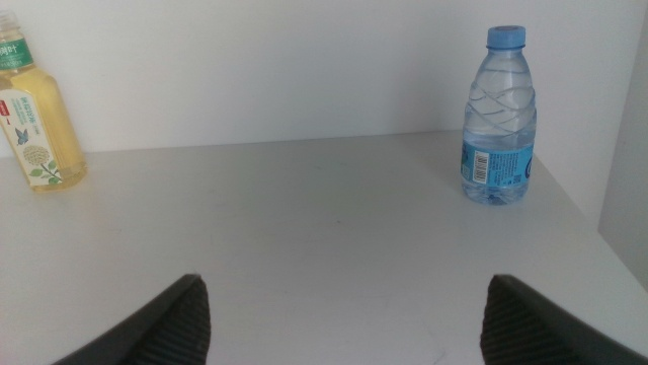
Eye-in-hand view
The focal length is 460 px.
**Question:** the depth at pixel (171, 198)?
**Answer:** 53.0 centimeters

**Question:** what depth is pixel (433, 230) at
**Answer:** 42.8 centimeters

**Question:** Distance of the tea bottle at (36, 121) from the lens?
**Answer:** 54.0 centimeters

